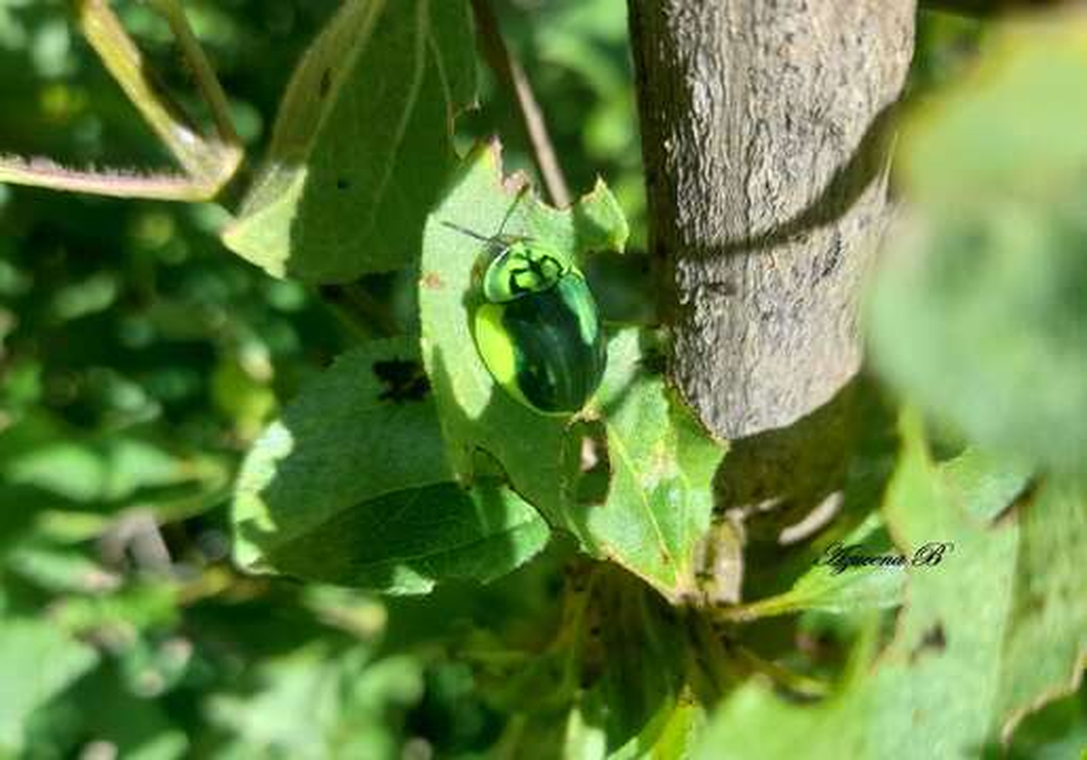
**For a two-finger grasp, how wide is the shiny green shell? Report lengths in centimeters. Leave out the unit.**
0.8

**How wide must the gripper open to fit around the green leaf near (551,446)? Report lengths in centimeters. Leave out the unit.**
1.4

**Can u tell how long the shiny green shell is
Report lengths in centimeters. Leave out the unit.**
1.2

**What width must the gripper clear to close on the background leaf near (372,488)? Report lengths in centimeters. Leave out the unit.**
1.7

